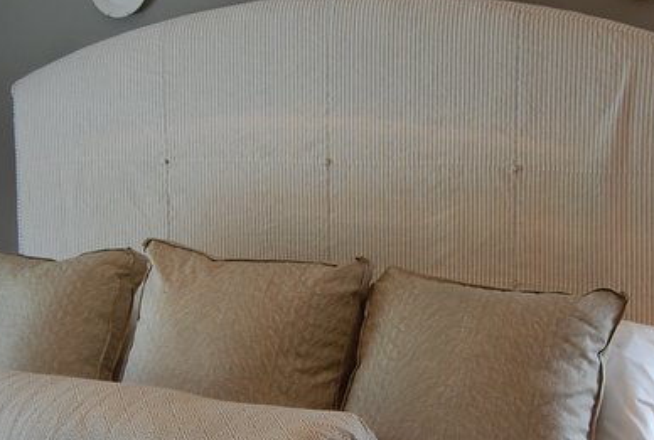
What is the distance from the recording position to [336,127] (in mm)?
2634

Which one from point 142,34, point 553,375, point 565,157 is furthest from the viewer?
point 142,34

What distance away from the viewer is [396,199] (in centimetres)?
255

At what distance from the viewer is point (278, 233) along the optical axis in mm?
2706

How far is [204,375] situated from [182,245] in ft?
2.16

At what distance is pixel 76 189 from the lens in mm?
3030

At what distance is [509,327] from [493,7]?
2.54 feet

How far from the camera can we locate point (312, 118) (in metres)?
2.67

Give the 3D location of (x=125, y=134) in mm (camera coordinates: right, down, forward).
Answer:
(-493, -211, 2939)

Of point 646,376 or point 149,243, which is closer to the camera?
point 646,376

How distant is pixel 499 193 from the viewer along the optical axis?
2.44 meters

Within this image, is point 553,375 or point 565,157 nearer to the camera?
point 553,375

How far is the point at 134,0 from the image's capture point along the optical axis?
10.2 feet

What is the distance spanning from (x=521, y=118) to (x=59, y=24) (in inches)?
57.1

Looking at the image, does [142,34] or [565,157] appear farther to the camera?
[142,34]

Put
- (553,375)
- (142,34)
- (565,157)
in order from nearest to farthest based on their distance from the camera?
(553,375) < (565,157) < (142,34)

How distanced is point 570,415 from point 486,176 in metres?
0.66

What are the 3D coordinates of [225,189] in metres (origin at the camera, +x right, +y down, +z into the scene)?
(-0.24, -0.07, 2.78)

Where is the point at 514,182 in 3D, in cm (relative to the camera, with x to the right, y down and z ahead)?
(39, -8, 242)

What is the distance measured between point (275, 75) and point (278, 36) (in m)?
0.09

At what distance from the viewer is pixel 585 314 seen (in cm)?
201

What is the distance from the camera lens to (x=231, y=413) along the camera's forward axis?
1.92m

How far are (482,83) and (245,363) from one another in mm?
779
